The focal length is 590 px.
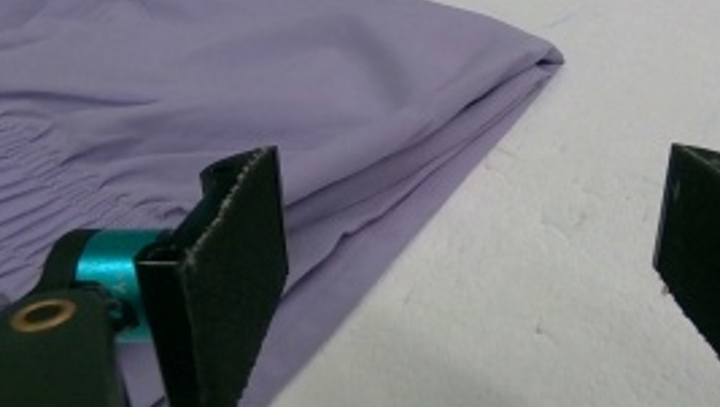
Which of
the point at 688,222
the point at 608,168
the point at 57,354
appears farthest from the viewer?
the point at 608,168

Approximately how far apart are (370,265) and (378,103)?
2.43 inches

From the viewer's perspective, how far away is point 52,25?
0.258 meters

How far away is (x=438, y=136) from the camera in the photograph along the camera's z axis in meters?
0.198

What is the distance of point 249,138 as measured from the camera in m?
0.204

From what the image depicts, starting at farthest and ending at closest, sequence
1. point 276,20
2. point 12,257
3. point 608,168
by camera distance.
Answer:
point 276,20 > point 608,168 > point 12,257

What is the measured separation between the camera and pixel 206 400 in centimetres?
8.2

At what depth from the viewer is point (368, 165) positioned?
0.183 metres

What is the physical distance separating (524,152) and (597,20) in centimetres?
9.3

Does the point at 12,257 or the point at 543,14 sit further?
the point at 543,14

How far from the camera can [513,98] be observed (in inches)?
8.32

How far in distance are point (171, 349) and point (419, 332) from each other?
3.61 inches

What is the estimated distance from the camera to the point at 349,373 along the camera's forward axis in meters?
0.155

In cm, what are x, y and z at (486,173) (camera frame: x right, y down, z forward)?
(4.3, -1.0, 19.7)

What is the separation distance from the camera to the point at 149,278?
7.7 centimetres

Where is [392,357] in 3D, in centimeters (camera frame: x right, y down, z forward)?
(0.9, 4.1, 15.6)

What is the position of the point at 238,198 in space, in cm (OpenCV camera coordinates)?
(-1.9, -0.1, 9.5)

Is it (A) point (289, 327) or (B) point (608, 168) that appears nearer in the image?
(A) point (289, 327)

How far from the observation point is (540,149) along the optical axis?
0.660 ft

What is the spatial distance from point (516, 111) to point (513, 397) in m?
0.112

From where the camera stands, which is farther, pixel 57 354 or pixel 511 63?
pixel 511 63

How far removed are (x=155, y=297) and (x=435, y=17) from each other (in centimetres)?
18.5

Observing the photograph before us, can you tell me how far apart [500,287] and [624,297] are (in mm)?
35
